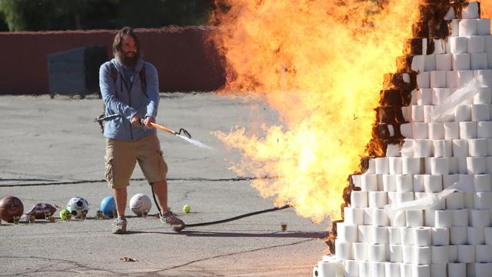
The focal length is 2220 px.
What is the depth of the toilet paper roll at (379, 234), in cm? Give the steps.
Edge pixels: (380, 226), (380, 243)
Actual size: about 11.5 cm
Apparent size = 243 - 226 = 17 px
Depth = focal length * actual size / apparent size = 2220 * 11.5 / 17 = 1501.8 cm
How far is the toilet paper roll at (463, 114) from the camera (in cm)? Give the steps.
Edge pixels: (463, 104), (463, 121)
Actual size: about 10.9 cm
Apparent size = 121 - 104 = 17 px
Depth = focal length * actual size / apparent size = 2220 * 10.9 / 17 = 1423.4 cm
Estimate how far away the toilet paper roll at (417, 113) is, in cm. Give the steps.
Edge pixels: (417, 104), (417, 122)
Actual size: about 11.4 cm
Apparent size = 122 - 104 = 18 px
Depth = focal length * actual size / apparent size = 2220 * 11.4 / 18 = 1406.0 cm
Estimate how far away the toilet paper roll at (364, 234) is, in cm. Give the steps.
Edge pixels: (365, 225), (365, 242)
Actual size: about 11.4 cm
Apparent size = 242 - 225 = 17 px
Depth = focal length * actual size / apparent size = 2220 * 11.4 / 17 = 1488.7 cm
